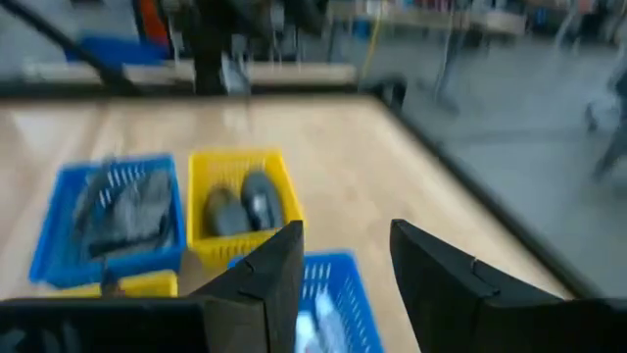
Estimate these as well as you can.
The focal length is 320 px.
How much approach distance remains between the fingertips and the blue basket near [57, 268]? Reply in plain English. About 5.1 inches, forward only.
To center the blue basket near [57, 268] on the gripper's axis, what sideways and vertical motion is required? Reply in plain English. Move the gripper 9.2 inches left and 4.3 inches down.
gripper to the yellow basket near [218, 168]: go left or go right? Reply in plain English. That's left.
Tell me whether the jaws would still fall short of the yellow basket near [218, 168] once pushed 6 inches along their axis. Reply YES or NO. YES.
